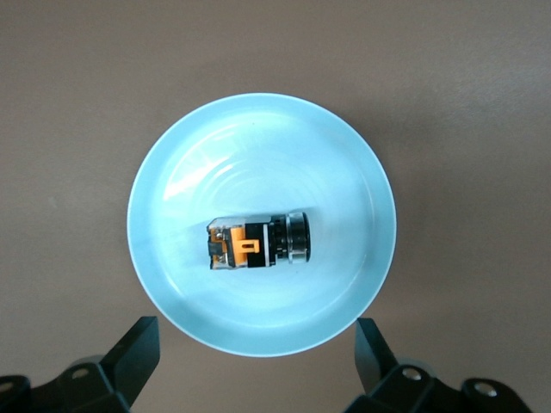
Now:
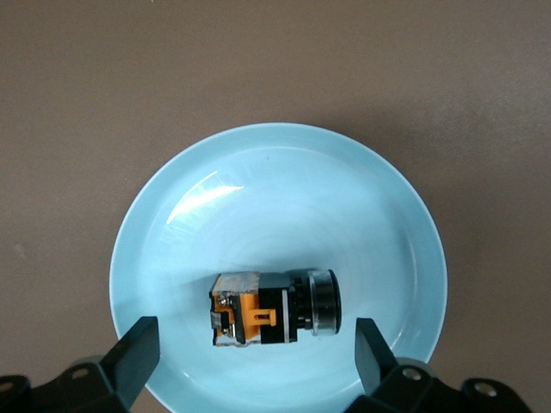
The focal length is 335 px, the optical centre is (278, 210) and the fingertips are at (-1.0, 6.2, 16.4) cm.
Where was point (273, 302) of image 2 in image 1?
[256, 234]
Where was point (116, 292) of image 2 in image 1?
[133, 234]
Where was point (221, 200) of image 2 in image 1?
[216, 158]
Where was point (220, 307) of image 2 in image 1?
[216, 239]
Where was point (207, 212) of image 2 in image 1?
[204, 168]
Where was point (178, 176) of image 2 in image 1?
[180, 139]
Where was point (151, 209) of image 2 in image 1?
[159, 166]
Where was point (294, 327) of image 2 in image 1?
[273, 253]
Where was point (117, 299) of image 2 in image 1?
[133, 240]
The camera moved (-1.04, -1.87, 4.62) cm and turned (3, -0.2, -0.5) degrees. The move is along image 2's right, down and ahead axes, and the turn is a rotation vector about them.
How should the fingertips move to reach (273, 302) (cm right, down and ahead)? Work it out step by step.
Match in image 1: (256, 234)
Lens distortion: small
Corrected for the turn = (256, 234) rotated by (-3, 0.2, 0.5) degrees = (257, 252)
Parallax in y = 252 - 302 = -50 px
Pixels from centre = 252 - 210 = 42 px
Depth = (focal length * move down - pixels from centre * move ahead) / parallax = (335 * (-1.87) - 42 * 4.62) / (-50) = (-626.45 - 194.04) / (-50) = -820.49 / (-50) = 16.4 cm
Right of the camera = (x - centre x) * depth / focal length = (273 - 278) * 16.4 / 335 = -0.2 cm
Down from the camera = (y - centre y) * depth / focal length = (302 - 210) * 16.4 / 335 = 4.5 cm
From the fingertips = (right, down, depth) - fingertips = (-0.2, 4.5, 16.4) - (-1.0, 6.2, 16.4) = (0.8, -1.7, 0.0) cm
Between the fingers? maybe
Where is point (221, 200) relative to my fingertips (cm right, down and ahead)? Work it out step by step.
Match in image 1: (216, 158)
Lens distortion: small
Corrected for the turn = (216, 158) rotated by (-3, 0.2, 0.5) degrees = (218, 175)
Parallax in y = 175 - 200 = -25 px
Pixels from centre = 175 - 210 = -35 px
Depth = (focal length * move down - pixels from centre * move ahead) / parallax = (335 * (-1.87) - (-35) * 4.62) / (-25) = (-626.45 - (-161.7)) / (-25) = -464.75 / (-25) = 18.6 cm
Right of the camera = (x - centre x) * depth / focal length = (221 - 278) * 18.6 / 335 = -3.2 cm
Down from the camera = (y - centre y) * depth / focal length = (200 - 210) * 18.6 / 335 = -0.6 cm
From the fingertips = (right, down, depth) - fingertips = (-3.2, -0.6, 18.6) - (-1.0, 6.2, 16.4) = (-2.2, -6.8, 2.2) cm
Between the fingers? no
